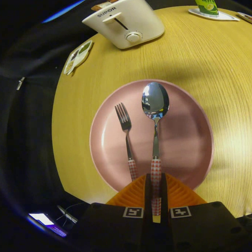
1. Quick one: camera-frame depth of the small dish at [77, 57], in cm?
40.1
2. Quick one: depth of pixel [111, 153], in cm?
22.2
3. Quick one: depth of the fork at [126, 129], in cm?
20.6
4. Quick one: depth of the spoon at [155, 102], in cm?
16.8
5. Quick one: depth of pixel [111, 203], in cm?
7.8
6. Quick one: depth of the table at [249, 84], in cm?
10.0
